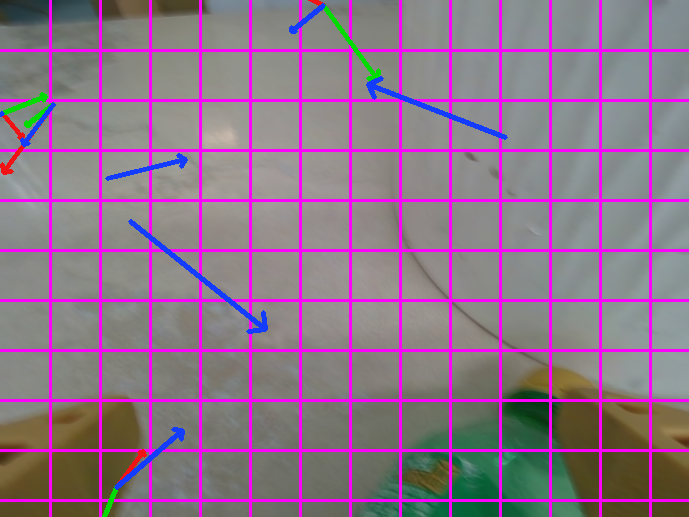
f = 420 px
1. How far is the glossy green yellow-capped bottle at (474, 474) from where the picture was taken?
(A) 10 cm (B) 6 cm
A
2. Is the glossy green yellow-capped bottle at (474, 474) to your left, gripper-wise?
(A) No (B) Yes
A
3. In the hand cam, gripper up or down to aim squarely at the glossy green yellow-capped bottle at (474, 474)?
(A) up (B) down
B
